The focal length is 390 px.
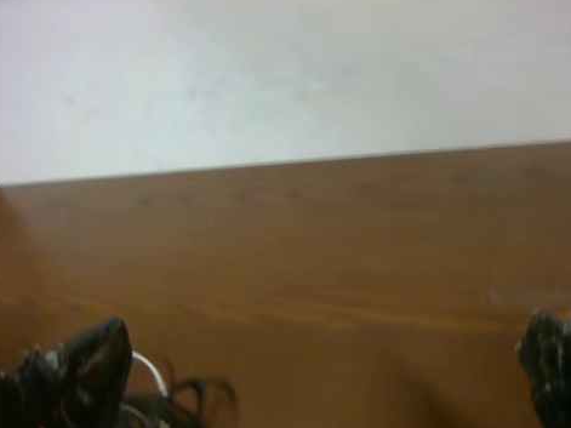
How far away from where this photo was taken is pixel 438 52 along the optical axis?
0.52 m

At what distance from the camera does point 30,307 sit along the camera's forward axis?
20.80 inches

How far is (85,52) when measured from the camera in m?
0.71

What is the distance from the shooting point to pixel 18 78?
0.79 m

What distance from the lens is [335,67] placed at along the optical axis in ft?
1.90

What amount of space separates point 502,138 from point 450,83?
0.379 feet

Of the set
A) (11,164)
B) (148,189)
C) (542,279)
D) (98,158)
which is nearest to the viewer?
(542,279)

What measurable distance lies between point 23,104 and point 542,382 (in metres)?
0.97

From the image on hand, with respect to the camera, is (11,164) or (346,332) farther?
(11,164)

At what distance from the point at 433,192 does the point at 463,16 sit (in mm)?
233

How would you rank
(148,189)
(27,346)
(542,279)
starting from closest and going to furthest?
(542,279), (27,346), (148,189)

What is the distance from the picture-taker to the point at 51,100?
79.2 cm

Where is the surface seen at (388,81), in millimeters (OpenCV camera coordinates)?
(152, -195, 565)

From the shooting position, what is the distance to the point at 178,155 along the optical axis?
768 mm

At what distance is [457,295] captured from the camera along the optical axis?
0.35 metres

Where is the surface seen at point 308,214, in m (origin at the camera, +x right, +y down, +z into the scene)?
(0.033, 0.000, 0.533)

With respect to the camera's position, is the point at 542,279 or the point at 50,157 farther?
the point at 50,157

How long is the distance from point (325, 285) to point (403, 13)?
375mm

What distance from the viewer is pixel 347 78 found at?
58.2cm

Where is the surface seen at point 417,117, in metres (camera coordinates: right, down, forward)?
(0.201, -0.147, 0.579)

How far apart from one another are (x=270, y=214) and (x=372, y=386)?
0.30 meters

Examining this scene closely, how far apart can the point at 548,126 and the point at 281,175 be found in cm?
40.3

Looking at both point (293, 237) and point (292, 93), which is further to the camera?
point (292, 93)
